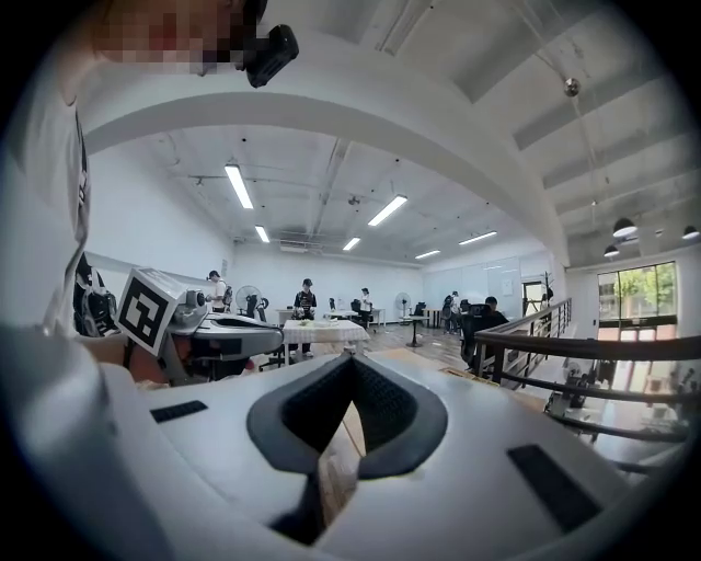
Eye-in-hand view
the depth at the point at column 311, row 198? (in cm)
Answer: 365.2 centimetres
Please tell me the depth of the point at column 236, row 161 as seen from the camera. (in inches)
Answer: 83.0 inches
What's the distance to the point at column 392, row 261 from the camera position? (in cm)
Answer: 658.4 centimetres
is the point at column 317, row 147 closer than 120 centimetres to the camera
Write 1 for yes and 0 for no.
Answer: 0
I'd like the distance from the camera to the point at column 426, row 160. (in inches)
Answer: 37.8 inches
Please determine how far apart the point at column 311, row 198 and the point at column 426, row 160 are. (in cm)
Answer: 325.1 centimetres
